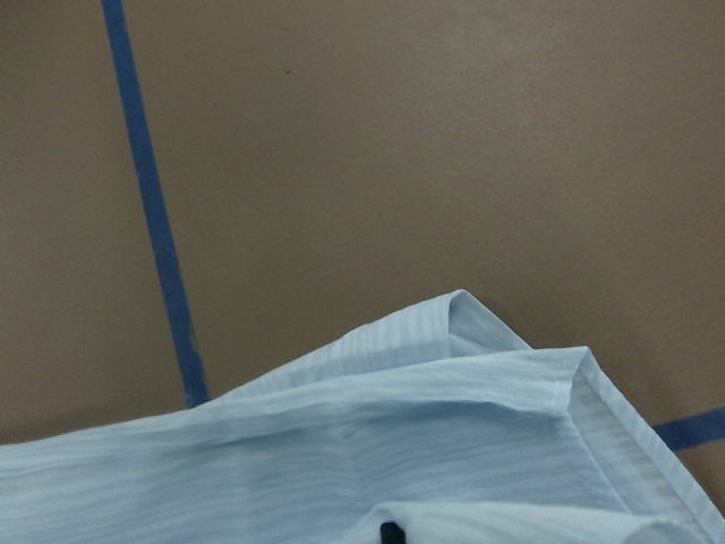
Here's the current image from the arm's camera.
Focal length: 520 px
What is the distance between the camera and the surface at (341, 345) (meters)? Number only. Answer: 0.198
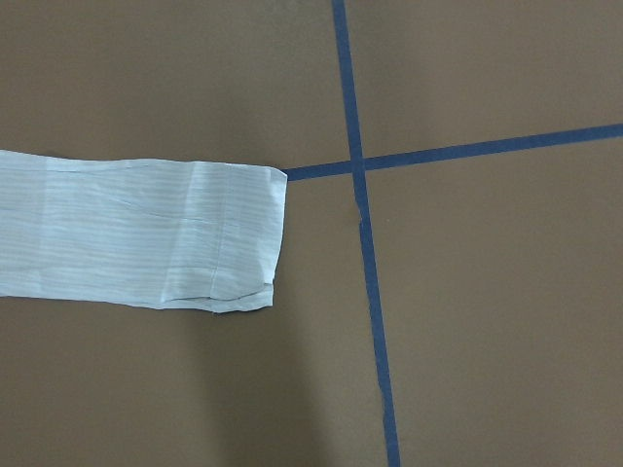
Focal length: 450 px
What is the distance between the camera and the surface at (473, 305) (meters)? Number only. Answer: 0.362
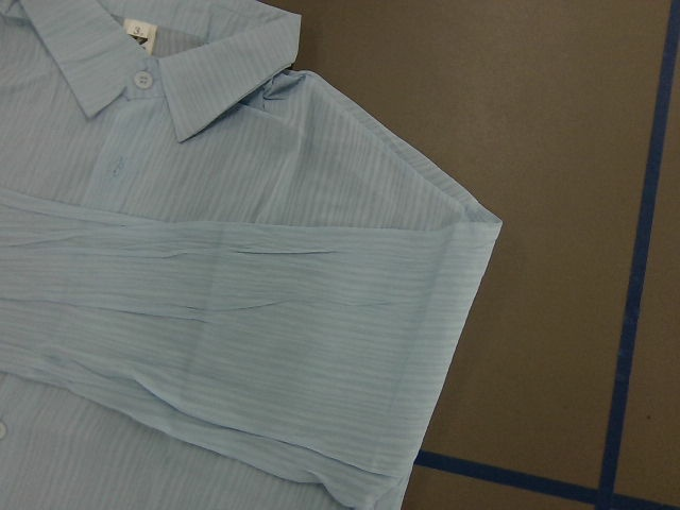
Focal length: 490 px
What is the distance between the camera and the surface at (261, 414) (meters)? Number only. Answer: 0.318
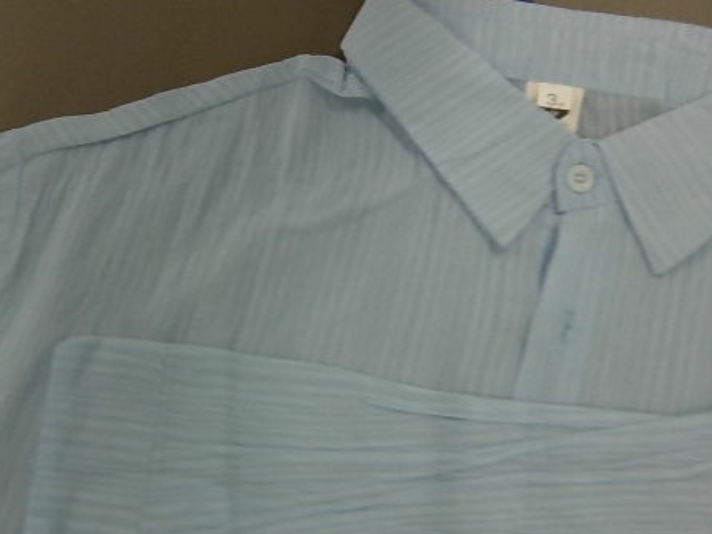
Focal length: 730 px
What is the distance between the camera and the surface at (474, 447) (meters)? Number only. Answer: 0.300
